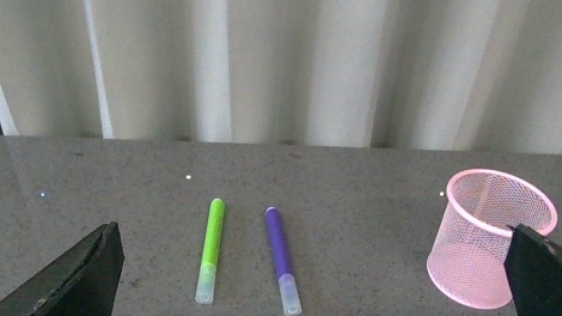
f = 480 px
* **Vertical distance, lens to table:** 34 cm.
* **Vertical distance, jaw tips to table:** 27 cm.
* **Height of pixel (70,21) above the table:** 15 cm.
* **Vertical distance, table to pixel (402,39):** 14 cm.
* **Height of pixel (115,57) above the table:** 12 cm.
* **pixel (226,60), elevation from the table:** 13 cm.
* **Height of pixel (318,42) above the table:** 14 cm.
